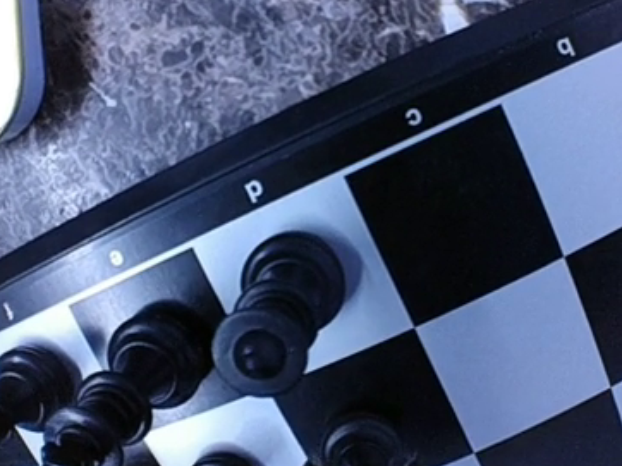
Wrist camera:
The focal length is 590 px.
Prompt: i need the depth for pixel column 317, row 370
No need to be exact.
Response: 11 cm

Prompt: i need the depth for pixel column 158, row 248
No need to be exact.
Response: 11 cm

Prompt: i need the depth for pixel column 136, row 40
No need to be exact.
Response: 12 cm

